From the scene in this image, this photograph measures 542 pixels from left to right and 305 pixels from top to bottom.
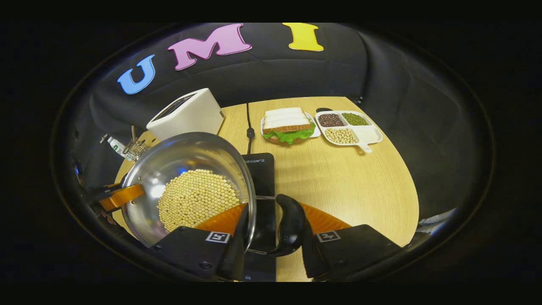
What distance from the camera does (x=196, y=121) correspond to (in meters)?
0.243

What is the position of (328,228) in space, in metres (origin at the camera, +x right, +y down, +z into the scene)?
(0.044, 0.057, 0.077)

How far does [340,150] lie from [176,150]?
326 mm

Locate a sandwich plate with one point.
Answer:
(288,123)

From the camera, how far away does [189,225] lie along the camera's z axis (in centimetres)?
14.1

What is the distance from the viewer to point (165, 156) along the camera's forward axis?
17.9 centimetres

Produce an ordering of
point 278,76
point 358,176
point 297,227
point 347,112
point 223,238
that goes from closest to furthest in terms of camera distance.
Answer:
point 223,238
point 297,227
point 358,176
point 347,112
point 278,76

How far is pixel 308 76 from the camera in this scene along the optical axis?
0.419 metres

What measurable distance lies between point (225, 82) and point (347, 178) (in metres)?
0.608

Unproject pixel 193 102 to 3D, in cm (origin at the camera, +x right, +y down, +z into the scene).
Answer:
(-18.0, -15.9, 21.9)

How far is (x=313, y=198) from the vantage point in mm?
196

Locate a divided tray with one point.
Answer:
(349, 127)

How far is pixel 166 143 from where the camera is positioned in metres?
0.168

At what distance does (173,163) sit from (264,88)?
0.512 meters

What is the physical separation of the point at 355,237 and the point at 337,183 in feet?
0.535

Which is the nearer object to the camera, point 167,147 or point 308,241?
point 308,241

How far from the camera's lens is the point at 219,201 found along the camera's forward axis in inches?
6.75

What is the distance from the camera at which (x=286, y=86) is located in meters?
0.481

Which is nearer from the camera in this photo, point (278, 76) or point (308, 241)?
point (308, 241)
